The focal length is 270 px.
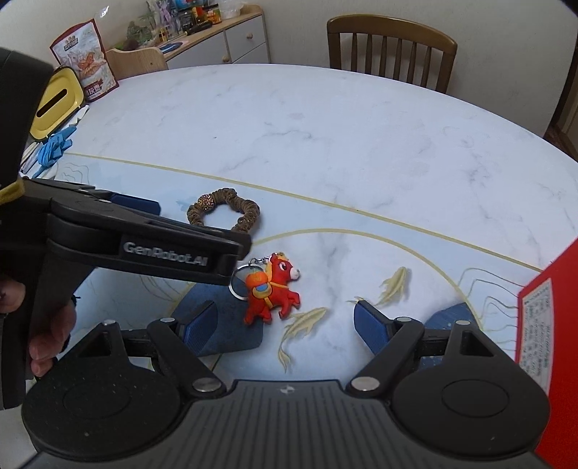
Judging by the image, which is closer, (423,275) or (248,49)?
(423,275)

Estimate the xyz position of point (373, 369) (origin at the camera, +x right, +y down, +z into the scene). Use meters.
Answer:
(0.023, 0.034, 0.064)

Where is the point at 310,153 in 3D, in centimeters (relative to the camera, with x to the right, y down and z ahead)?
(2.6, -9.1, 27.1)

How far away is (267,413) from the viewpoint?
0.048 m

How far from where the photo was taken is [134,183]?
0.279 m

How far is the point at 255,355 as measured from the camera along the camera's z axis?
0.167 m

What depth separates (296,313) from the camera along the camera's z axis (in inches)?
7.13

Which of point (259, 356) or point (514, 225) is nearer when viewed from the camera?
point (259, 356)

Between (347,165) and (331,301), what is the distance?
0.462 feet

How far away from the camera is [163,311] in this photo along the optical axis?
189 millimetres

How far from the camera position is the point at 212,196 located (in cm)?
23.6

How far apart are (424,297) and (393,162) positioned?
145 millimetres

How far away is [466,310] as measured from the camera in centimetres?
16.5

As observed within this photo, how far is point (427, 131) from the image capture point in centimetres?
28.1

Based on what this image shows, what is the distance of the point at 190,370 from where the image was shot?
62 mm

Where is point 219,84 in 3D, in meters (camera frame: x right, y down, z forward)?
(-0.116, -0.270, 0.404)

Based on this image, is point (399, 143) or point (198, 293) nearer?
point (198, 293)

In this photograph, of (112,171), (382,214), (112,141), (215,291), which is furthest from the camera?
(112,141)

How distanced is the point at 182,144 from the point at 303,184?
0.175 metres

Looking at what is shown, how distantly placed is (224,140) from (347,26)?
0.768 meters

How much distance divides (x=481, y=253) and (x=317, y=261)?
0.473 feet

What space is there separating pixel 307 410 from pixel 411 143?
0.975 feet

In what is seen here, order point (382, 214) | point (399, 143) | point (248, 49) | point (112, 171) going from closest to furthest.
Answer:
point (382, 214), point (399, 143), point (112, 171), point (248, 49)
